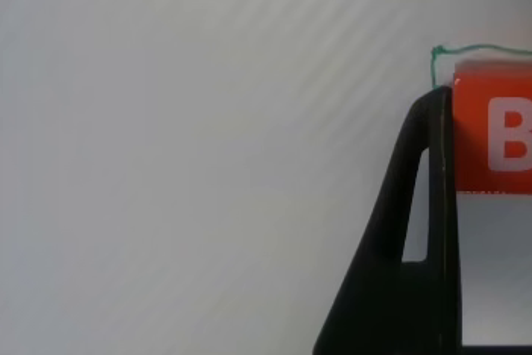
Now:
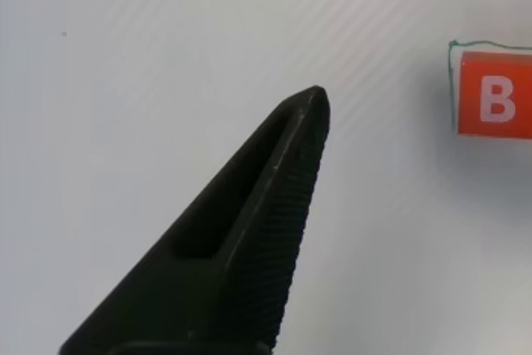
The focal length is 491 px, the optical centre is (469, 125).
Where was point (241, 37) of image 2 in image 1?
[114, 58]
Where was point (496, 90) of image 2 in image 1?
[512, 120]
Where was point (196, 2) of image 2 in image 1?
[31, 7]
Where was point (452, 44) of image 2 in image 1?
[437, 52]
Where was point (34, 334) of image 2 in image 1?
out of view
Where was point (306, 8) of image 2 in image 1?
[210, 9]
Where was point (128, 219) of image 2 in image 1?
out of view
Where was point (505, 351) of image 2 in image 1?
out of view
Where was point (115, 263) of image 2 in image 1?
out of view
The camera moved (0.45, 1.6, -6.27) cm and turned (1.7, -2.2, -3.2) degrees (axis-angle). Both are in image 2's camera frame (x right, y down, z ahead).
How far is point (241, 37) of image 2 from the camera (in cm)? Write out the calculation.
Same point in image 1: (114, 58)
Lens distortion: too large to triangulate
Depth ≈ 18.8 cm
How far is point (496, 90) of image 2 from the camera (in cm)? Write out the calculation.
Same point in image 1: (512, 120)
Lens distortion: small
With the camera's turn undone = (512, 120) rotated by (-1.7, 2.2, 3.2) degrees = (531, 138)
Shift in y = 138 - 90 = 48 px
Pixels from centre = 138 - 125 = 13 px
Depth = (focal length · move down - pixels from centre · move ahead) / shift = (491 · 1.6 - 13 · (-6.27)) / 48 = (785.6 - (-81.51)) / 48 = 867.11 / 48 = 18.1 cm
